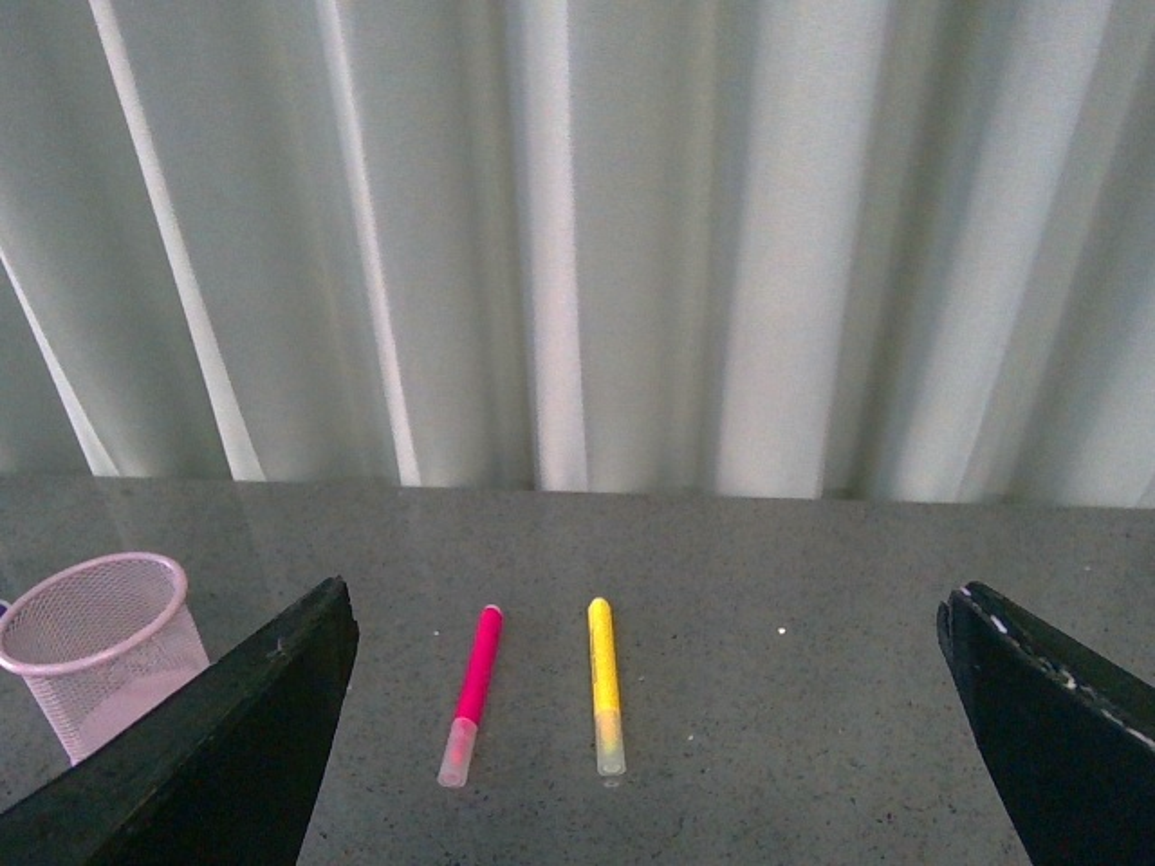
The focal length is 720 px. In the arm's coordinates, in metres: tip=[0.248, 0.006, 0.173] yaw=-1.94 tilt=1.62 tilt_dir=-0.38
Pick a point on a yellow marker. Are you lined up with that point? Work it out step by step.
Yellow marker: at (603, 663)
Spot straight below the gripper: below the image
Offset right in the image: about 0.001 m
Offset up in the image: about 0.265 m
Image right, in the arm's axes = (cos(yaw), sin(yaw)) = (cos(-1.94), sin(-1.94)) = (-0.361, -0.933)
Image up, in the arm's axes = (-sin(yaw), cos(yaw)) = (0.933, -0.361)
Move = offset right * image right + offset up * image up = 0.001 * (-0.361, -0.933) + 0.265 * (0.933, -0.361) = (0.247, -0.097) m
Goal = tip + move = (0.248, 0.006) + (0.247, -0.097) = (0.495, -0.091) m
Length of the move = sqrt(0.247^2 + (-0.097)^2) = 0.265 m
Lined up (within 0.02 m)? 0.265 >= 0.02, so no
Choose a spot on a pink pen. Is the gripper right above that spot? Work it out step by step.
Pink pen: at (462, 731)
Spot straight below the gripper: below the image
Offset right in the image: about -0.083 m
Offset up in the image: about 0.217 m
Image right, in the arm's axes = (cos(yaw), sin(yaw)) = (cos(-1.94), sin(-1.94)) = (-0.361, -0.933)
Image up, in the arm's axes = (-sin(yaw), cos(yaw)) = (0.933, -0.361)
Move = offset right * image right + offset up * image up = -0.083 * (-0.361, -0.933) + 0.217 * (0.933, -0.361) = (0.232, -0.001) m
Goal = tip + move = (0.248, 0.006) + (0.232, -0.001) = (0.480, 0.005) m
Length of the move = sqrt(0.232^2 + (-0.001)^2) = 0.232 m
Lined up (within 0.02 m)? 0.232 >= 0.02, so no
